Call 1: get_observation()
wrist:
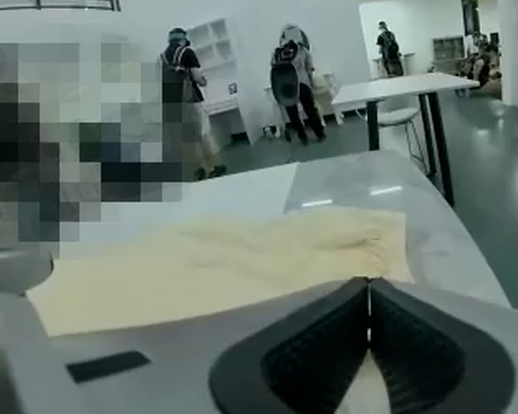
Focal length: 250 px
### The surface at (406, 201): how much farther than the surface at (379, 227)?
6.4cm

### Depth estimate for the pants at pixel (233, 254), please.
37.3cm

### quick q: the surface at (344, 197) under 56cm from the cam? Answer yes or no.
Yes

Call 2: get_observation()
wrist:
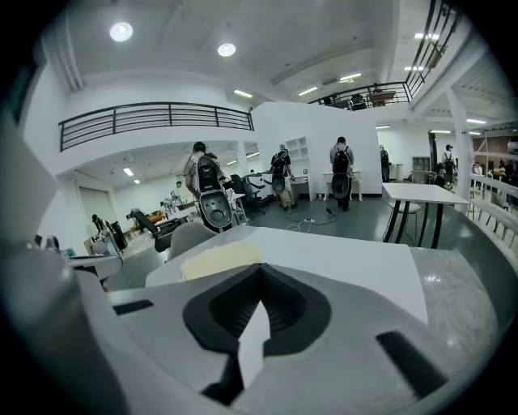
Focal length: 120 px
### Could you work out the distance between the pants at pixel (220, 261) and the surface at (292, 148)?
406.4cm

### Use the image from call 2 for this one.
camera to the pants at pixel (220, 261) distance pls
46.1cm

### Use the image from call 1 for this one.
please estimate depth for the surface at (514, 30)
137.3cm

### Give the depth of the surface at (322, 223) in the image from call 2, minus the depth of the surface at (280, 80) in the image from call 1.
-43.4cm

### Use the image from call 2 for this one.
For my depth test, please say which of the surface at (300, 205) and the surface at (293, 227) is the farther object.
The surface at (300, 205)

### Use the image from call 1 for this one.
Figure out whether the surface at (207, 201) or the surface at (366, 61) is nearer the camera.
The surface at (207, 201)

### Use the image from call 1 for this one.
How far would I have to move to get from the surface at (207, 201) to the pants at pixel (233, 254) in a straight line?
25.8cm

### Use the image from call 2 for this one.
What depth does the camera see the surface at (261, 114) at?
420.4cm

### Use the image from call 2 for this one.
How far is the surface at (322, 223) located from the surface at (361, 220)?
74.9cm

